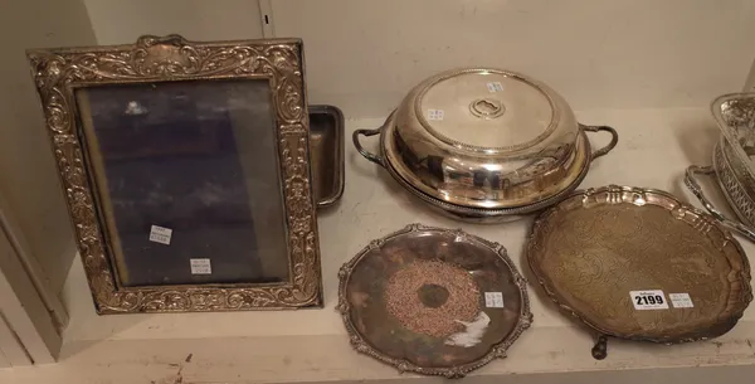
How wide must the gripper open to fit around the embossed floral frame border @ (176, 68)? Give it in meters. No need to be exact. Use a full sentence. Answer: The embossed floral frame border @ (176, 68) is roughly 0.28 m across.
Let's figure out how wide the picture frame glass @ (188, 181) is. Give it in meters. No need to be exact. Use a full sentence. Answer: The picture frame glass @ (188, 181) measures 0.21 m across.
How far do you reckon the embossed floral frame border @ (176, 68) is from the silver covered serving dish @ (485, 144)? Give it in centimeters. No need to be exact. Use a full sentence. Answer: The distance from the embossed floral frame border @ (176, 68) to the silver covered serving dish @ (485, 144) is 38 cm.
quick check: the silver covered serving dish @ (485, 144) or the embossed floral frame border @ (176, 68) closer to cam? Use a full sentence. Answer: Between the silver covered serving dish @ (485, 144) and the embossed floral frame border @ (176, 68), the one that comes first in depth is the embossed floral frame border.
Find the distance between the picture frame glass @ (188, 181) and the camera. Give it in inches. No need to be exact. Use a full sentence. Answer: The range from the camera to the picture frame glass @ (188, 181) is 43 in.
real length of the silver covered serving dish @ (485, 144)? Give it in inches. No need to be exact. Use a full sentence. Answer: The true length of the silver covered serving dish @ (485, 144), not its pixel size, is 12 in.
